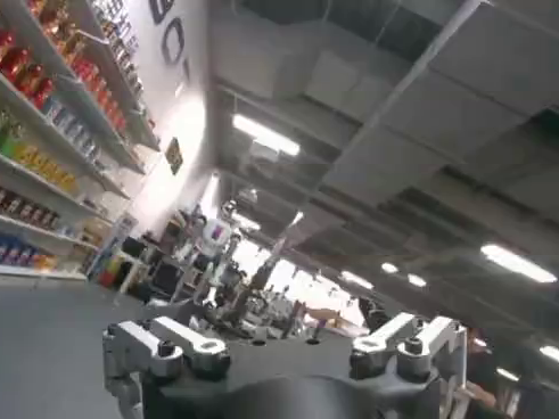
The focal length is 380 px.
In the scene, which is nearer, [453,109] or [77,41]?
[77,41]

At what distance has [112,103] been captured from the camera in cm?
295.7

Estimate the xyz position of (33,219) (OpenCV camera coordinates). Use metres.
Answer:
(-2.139, 0.083, 3.157)

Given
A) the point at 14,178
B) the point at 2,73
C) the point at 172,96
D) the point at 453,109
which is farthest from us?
the point at 172,96

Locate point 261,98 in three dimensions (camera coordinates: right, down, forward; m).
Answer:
(-0.313, -1.861, 6.370)

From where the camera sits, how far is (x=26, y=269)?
340.6cm

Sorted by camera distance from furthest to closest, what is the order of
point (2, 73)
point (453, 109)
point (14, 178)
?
1. point (453, 109)
2. point (14, 178)
3. point (2, 73)

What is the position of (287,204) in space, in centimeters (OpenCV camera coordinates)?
(17.4, -11.6, 882.1)

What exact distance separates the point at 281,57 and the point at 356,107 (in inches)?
49.15

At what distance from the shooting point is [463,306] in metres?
9.13

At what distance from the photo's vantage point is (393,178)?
558.0 cm

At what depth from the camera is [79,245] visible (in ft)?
14.22

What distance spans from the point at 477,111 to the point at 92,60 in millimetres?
3247

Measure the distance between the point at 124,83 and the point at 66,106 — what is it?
0.48 meters

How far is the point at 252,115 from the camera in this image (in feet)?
23.89

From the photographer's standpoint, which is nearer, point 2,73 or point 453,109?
point 2,73

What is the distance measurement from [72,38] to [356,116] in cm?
414.5

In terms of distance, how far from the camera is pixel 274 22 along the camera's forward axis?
466.9cm

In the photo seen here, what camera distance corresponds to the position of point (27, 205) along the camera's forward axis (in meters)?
2.98

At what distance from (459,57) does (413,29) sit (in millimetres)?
965

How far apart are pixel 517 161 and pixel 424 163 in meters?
1.05

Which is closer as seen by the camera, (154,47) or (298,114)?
(154,47)

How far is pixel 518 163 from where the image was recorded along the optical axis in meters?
4.66
